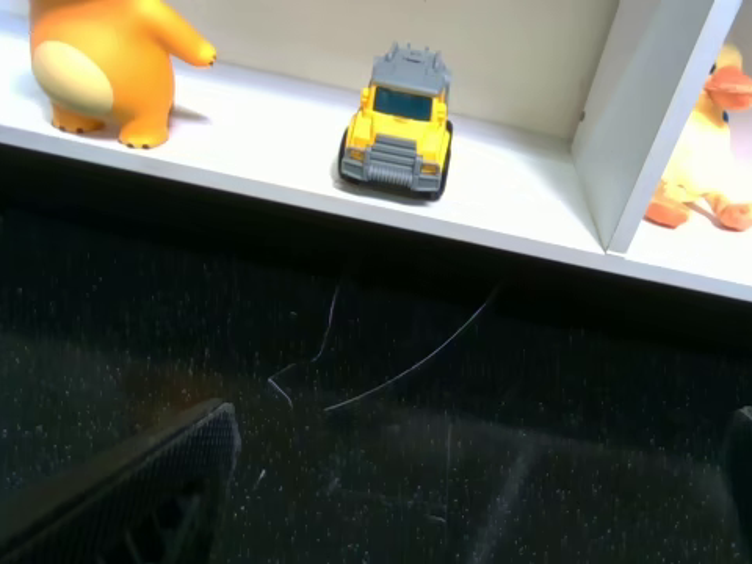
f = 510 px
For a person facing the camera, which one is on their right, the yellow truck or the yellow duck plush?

the yellow truck

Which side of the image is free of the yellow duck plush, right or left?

left

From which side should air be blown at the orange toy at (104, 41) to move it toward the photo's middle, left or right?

left

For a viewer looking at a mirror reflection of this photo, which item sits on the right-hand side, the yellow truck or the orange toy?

the orange toy

